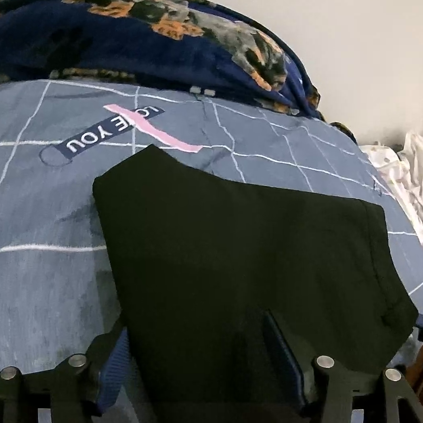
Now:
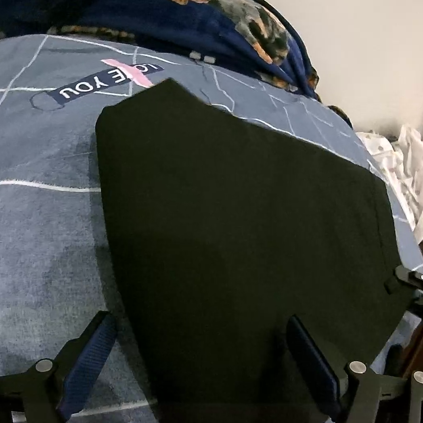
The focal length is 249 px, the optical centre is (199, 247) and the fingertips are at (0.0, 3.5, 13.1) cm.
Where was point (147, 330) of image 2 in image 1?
[157, 374]
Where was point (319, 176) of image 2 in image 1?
[309, 216]
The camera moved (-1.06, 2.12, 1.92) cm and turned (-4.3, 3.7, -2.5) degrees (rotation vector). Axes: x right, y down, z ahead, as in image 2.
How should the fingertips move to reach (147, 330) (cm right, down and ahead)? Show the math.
Match in image 1: (157, 374)
Lens distortion: too large to triangulate
Depth by eye ≈ 11.2 cm
Right of the camera ≈ -2.5 cm
Down from the camera ≈ 4.0 cm
From the fingertips = (right, down, depth) - fingertips = (-2.5, 4.0, 11.2) - (0.0, 3.5, 13.1) = (-2.5, 0.5, -1.9) cm
Between the fingers? maybe
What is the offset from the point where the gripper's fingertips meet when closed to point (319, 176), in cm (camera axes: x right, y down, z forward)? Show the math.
Match in image 1: (309, 216)
Lens distortion: too large to triangulate
Depth by eye ≈ 21.2 cm
Right of the camera ≈ 11.5 cm
Down from the camera ≈ -6.8 cm
From the fingertips = (right, down, depth) - fingertips = (11.5, -6.8, 21.2) - (0.0, 3.5, 13.1) = (11.5, -10.3, 8.1) cm
Between the fingers? no
